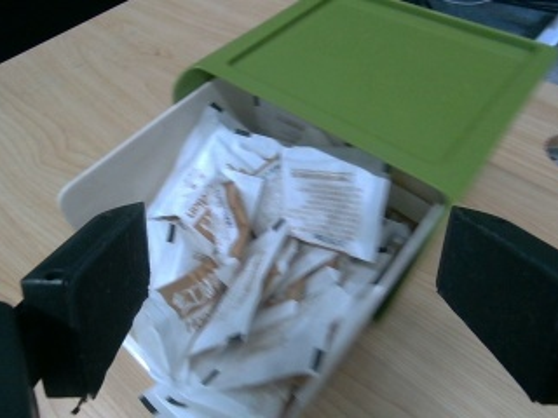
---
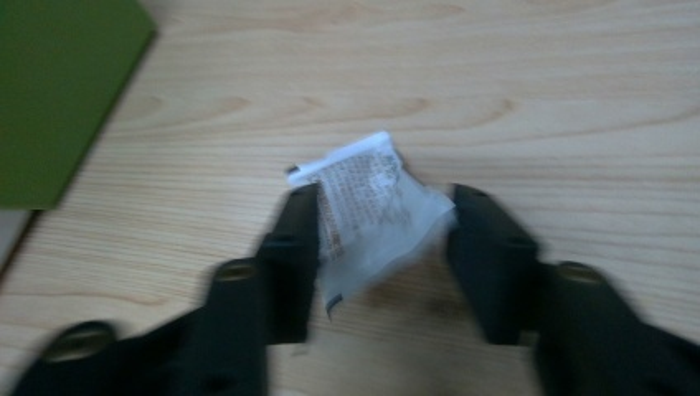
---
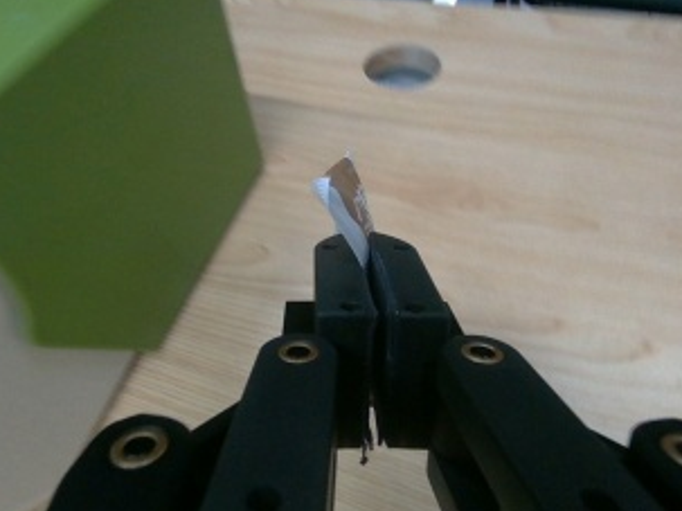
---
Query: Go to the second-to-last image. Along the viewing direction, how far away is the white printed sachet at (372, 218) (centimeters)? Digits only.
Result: 9.7
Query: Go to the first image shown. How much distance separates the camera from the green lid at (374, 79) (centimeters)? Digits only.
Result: 18.6
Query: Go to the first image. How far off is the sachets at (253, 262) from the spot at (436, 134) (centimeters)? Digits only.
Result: 9.7
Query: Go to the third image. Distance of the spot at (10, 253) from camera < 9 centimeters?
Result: No.
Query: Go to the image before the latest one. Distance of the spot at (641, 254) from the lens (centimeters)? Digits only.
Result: 10.7
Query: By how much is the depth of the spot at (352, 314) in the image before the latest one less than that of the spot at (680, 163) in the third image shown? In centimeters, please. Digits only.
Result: 14.1
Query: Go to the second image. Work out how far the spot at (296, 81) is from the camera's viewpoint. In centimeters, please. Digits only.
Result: 17.0
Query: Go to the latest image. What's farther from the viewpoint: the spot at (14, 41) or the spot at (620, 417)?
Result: spot at (620, 417)
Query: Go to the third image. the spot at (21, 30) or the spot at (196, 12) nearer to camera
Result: spot at (21, 30)
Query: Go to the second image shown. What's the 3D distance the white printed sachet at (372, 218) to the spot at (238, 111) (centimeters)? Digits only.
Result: 10.3
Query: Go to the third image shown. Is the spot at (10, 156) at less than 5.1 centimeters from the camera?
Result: No.
